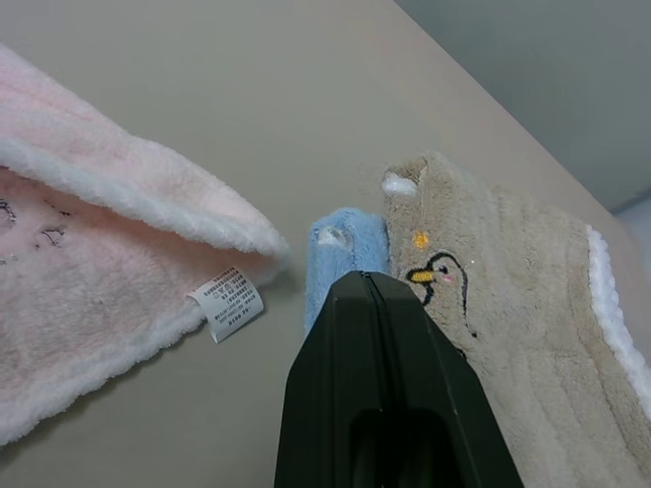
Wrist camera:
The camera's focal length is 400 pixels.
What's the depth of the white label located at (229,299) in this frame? 15.0cm
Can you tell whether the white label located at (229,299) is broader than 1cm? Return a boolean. true
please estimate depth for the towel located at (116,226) 13.6cm
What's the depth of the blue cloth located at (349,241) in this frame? 14.7cm
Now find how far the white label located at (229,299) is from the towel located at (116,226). 4.7cm
